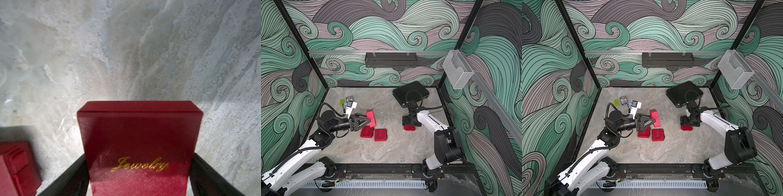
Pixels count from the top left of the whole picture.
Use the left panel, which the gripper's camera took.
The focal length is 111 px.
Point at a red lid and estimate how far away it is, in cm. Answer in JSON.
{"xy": [139, 135], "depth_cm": 7.0}
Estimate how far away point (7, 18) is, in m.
0.135
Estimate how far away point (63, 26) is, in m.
0.133
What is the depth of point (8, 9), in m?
0.132
